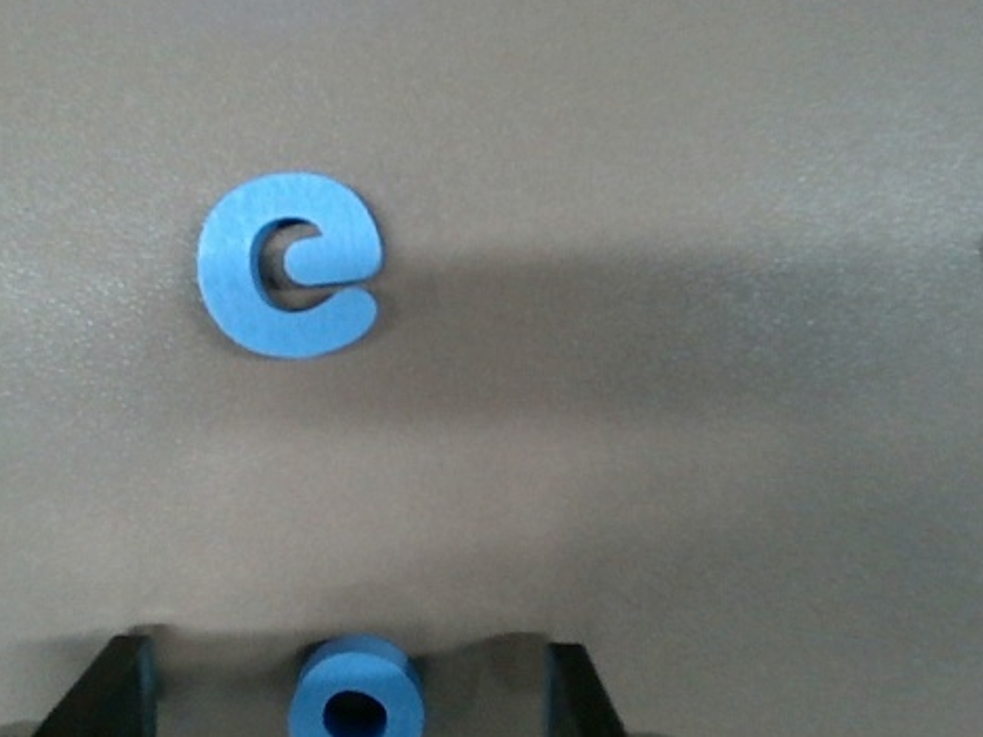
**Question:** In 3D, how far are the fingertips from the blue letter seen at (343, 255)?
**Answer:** about 0.088 m

